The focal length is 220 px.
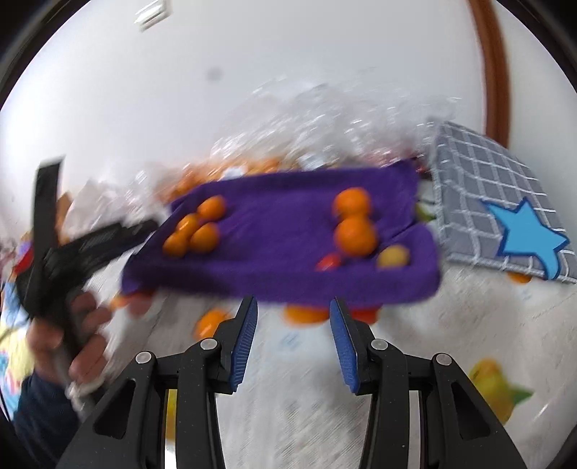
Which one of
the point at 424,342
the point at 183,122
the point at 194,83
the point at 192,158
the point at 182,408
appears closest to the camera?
the point at 182,408

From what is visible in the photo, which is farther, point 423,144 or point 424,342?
point 423,144

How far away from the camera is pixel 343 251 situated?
208mm

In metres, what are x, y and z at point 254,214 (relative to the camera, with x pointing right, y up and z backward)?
(-0.055, 0.044, -0.313)

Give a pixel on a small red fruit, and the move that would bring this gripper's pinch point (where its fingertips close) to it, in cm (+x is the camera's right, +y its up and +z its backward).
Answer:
(330, 261), offset (3.2, 2.2, -6.2)

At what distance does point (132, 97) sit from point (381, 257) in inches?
27.28

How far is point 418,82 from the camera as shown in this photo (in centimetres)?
33.6

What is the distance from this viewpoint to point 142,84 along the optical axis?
1.197 ft

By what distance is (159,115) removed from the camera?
0.426 meters

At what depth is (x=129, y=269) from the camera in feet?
0.742

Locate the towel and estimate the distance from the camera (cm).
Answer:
[281, 231], 27.2 cm

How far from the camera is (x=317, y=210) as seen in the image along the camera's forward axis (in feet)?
0.949

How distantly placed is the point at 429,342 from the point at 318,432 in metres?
0.105

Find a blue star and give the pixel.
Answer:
[503, 212]

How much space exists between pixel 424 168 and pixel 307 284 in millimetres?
281

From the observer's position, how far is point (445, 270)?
0.183 m

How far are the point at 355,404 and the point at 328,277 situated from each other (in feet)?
0.320

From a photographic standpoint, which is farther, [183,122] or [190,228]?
[183,122]

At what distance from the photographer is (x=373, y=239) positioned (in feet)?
0.653

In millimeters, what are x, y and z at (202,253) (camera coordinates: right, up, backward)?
(-113, -10, -264)

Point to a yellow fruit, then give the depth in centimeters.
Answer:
(393, 256), 18.0 centimeters
